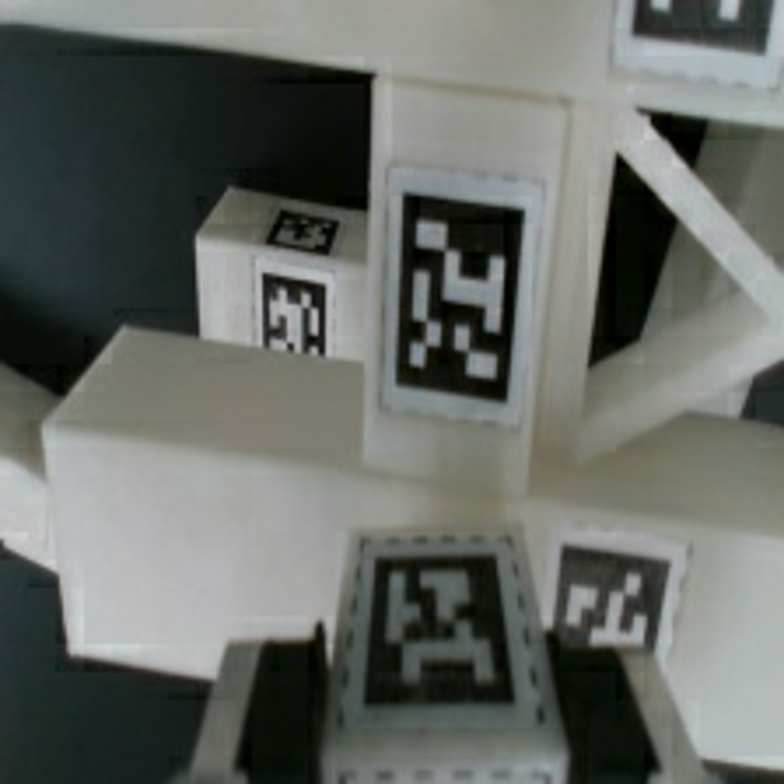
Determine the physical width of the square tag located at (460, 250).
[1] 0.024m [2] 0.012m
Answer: [1] 0.024m
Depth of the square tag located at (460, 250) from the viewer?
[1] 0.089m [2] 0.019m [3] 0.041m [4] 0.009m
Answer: [1] 0.089m
